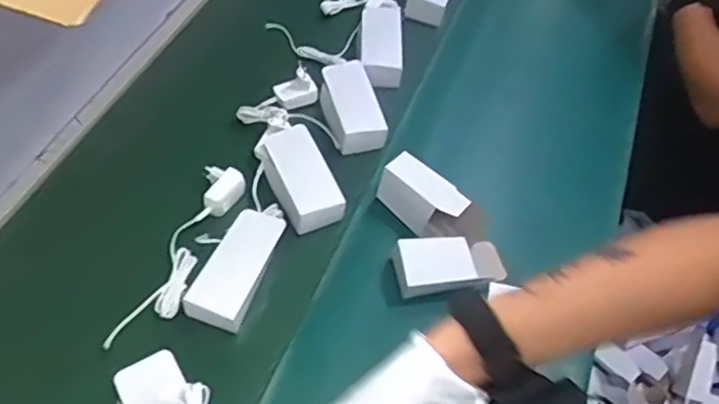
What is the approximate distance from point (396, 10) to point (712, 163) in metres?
0.622

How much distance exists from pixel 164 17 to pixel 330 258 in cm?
56.4

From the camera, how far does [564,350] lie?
0.419 meters

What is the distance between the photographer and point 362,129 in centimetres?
88.6

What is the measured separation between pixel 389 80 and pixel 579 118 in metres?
0.588

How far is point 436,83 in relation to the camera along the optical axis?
154.3 centimetres

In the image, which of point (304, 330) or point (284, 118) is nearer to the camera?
point (304, 330)

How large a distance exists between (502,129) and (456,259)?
2.703 ft

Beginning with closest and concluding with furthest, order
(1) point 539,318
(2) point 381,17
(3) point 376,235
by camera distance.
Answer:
(1) point 539,318 → (3) point 376,235 → (2) point 381,17

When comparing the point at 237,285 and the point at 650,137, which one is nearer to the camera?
the point at 237,285

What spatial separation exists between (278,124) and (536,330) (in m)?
0.547

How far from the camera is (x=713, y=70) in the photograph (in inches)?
37.79

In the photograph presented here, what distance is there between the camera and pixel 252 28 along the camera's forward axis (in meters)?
1.075

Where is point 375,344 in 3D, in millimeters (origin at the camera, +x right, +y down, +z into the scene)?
(19, 169, 722)

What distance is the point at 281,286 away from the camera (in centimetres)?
75.9

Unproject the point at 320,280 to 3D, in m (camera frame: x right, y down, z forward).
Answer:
(-0.047, 0.097, 0.757)

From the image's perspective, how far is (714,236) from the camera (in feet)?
1.225

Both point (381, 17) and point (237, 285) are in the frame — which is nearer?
point (237, 285)

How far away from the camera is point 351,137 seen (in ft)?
2.883

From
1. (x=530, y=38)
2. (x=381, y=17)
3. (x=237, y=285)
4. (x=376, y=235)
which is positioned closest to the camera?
(x=237, y=285)

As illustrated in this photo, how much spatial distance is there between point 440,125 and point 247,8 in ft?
2.166

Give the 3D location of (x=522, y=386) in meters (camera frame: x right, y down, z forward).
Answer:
(0.108, 0.122, 0.400)

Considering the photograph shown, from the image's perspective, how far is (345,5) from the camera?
3.618 ft
